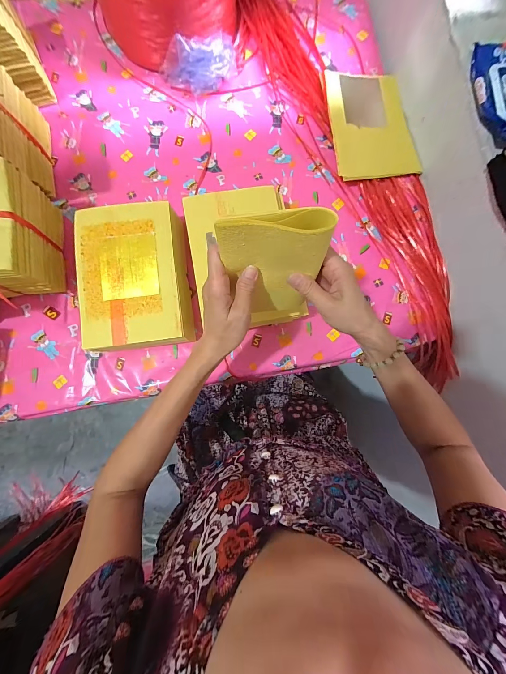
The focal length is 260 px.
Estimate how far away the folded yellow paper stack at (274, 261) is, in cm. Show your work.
Edges: (214, 224), (337, 224)
Real size ≈ 14.0 cm
Size in pixels = 337 - 214 = 123 px
Distance = focal length · real size / size in pixels = 260 · 14.0 / 123 = 29.6 cm
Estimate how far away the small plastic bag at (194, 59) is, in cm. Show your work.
Edges: (162, 67), (236, 67)
Real size ≈ 14.4 cm
Size in pixels = 236 - 162 = 74 px
Distance = focal length · real size / size in pixels = 260 · 14.4 / 74 = 50.6 cm
